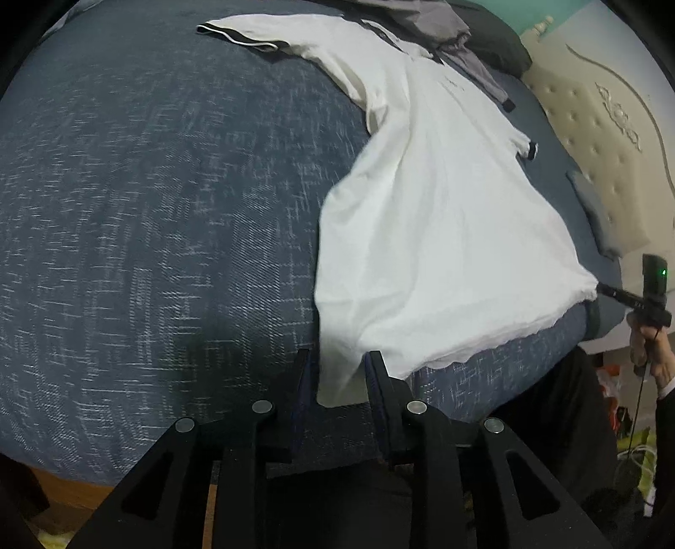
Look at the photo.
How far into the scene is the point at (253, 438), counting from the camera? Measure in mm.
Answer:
approximately 60 mm
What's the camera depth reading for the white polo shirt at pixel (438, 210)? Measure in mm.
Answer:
approximately 202 mm
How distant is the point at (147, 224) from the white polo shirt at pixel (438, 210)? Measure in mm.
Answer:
approximately 213 mm
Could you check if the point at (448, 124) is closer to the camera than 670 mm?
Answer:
yes
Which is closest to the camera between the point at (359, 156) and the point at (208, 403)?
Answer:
the point at (208, 403)
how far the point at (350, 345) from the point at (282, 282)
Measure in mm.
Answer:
approximately 51 mm
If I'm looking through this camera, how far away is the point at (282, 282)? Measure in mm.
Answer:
approximately 145 mm
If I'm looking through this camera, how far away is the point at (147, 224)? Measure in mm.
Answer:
approximately 118 mm
